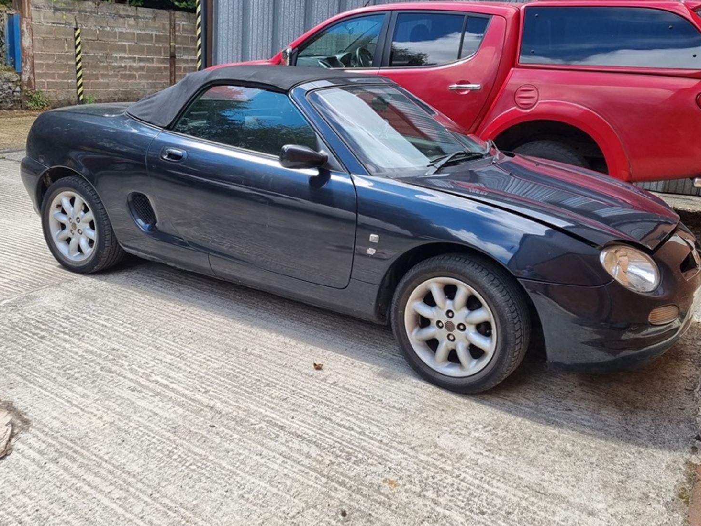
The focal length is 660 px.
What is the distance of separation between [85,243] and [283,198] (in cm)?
146

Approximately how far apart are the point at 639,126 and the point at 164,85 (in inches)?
516

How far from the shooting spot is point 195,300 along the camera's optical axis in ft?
12.8

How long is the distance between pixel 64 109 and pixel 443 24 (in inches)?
123

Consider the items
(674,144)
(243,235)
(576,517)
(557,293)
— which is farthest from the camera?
(674,144)

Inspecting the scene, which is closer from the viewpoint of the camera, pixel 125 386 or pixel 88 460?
pixel 88 460

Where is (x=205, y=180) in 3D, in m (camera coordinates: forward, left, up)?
(3.52, 0.78, 0.45)

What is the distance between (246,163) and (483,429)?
1765mm

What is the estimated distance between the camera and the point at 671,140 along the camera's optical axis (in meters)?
4.91

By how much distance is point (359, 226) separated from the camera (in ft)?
10.3

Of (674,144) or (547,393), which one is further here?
(674,144)

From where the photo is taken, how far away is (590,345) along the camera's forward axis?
2.79 meters

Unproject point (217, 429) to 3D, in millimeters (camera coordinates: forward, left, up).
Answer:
(2656, 534, -667)

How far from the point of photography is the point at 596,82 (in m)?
5.09

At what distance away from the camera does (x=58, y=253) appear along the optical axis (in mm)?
4071

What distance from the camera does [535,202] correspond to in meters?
3.03

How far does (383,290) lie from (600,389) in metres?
1.13

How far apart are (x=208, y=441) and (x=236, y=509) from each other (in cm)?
41

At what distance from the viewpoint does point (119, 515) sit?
7.01ft

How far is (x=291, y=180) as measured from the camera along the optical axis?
3.31m

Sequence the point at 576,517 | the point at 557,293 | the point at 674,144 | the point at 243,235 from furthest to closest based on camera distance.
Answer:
the point at 674,144
the point at 243,235
the point at 557,293
the point at 576,517

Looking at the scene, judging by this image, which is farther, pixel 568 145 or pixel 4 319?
pixel 568 145

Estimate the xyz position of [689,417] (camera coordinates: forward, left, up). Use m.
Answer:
(3.00, -1.50, -0.68)
